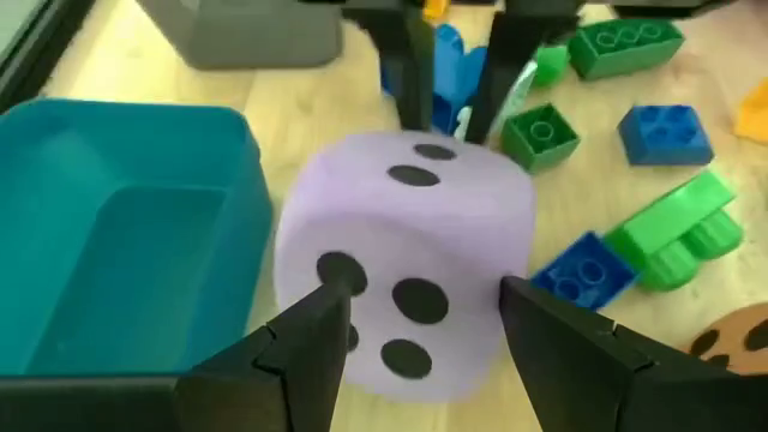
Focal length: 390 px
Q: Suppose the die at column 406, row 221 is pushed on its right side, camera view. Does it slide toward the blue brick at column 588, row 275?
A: No.
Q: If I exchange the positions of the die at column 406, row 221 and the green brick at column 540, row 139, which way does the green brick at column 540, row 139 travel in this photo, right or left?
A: Left.
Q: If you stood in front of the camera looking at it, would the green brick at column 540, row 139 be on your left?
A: Yes.
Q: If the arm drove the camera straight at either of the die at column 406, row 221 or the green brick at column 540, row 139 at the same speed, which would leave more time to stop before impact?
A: The green brick.
